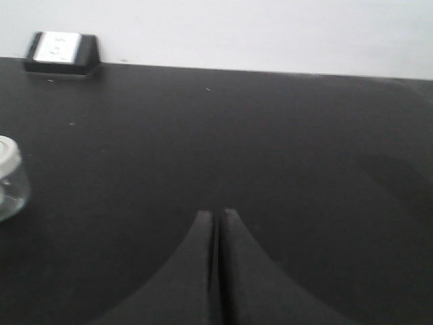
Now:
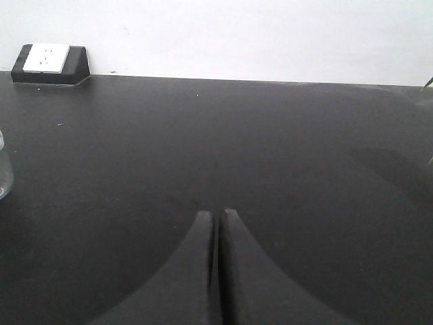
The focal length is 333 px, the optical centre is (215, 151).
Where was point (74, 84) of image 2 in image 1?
[85, 75]
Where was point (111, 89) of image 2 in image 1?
[122, 81]
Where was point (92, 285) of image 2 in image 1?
[105, 306]
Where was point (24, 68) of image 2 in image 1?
[36, 58]
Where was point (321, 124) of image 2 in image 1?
[331, 127]
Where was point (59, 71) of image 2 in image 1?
[71, 62]
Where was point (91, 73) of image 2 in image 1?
[102, 61]
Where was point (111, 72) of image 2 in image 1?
[121, 60]
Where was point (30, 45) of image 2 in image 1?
[42, 34]
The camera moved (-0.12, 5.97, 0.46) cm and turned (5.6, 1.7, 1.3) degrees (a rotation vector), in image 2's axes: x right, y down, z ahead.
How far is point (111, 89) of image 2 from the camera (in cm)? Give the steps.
Match in image 1: (122, 81)
Lens distortion: small
Without the rotation = (122, 81) rotated by (-5.6, -1.7, -1.3) degrees = (112, 116)
Parallax in y = 116 − 89 = 27 px
Pixels from centre = 116 − 151 = -35 px
Depth = (focal length × move down − pixels from centre × move ahead) / parallax = (333 × 5.97 − (-35) × 0.46) / 27 = (1988.01 − (-16.1)) / 27 = 2004.11 / 27 = 74.2 cm
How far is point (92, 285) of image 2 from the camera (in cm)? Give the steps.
Match in image 1: (105, 306)
Lens distortion: small
Without the rotation = (105, 306) rotated by (-5.6, -1.7, -1.3) degrees = (92, 352)
Parallax in y = 352 − 285 = 67 px
Pixels from centre = 352 − 151 = 201 px
Depth = (focal length × move down − pixels from centre × move ahead) / parallax = (333 × 5.97 − 201 × 0.46) / 67 = (1988.01 − 92.46) / 67 = 1895.55 / 67 = 28.3 cm
